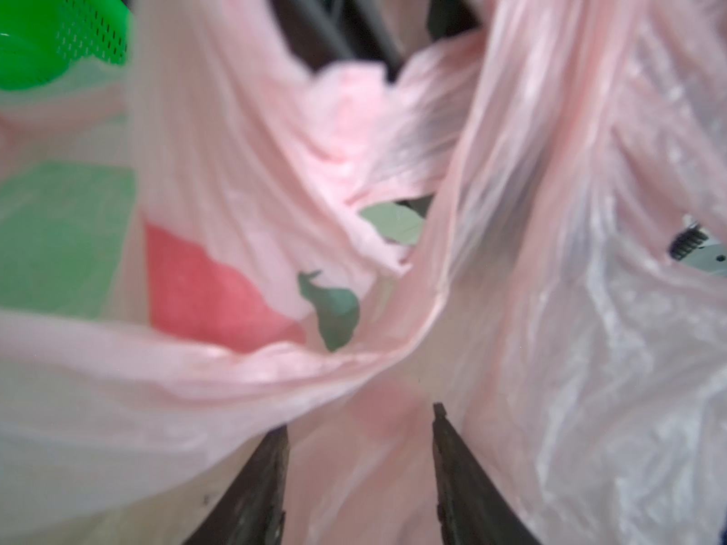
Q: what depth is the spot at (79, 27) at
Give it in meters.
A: Around 0.276 m.
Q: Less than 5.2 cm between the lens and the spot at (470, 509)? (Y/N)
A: N.
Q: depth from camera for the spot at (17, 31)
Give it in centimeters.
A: Around 27.4 cm.
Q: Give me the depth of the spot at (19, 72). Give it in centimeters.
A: Around 27.2 cm.
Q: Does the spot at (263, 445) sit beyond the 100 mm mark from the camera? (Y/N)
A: N.
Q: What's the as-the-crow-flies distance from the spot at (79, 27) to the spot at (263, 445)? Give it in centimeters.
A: Around 39.9 cm.
